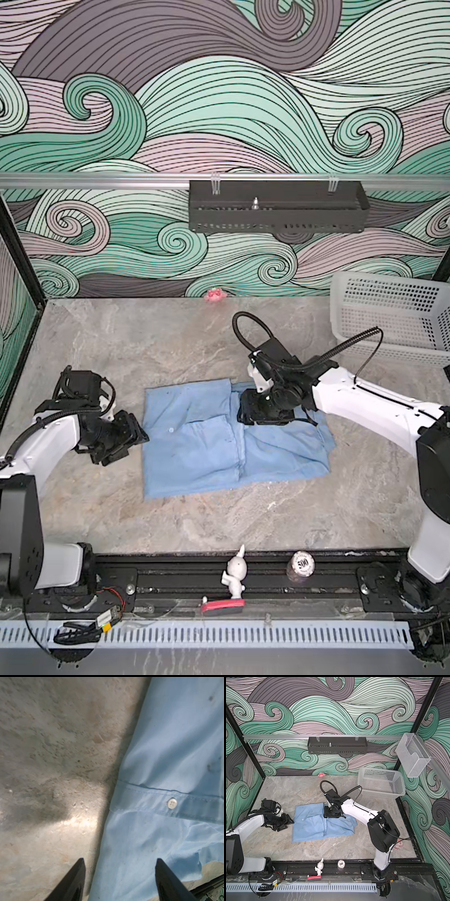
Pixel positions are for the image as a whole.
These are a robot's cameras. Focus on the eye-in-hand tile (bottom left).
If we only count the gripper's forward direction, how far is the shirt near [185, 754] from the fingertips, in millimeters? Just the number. 59
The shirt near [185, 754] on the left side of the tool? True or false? false
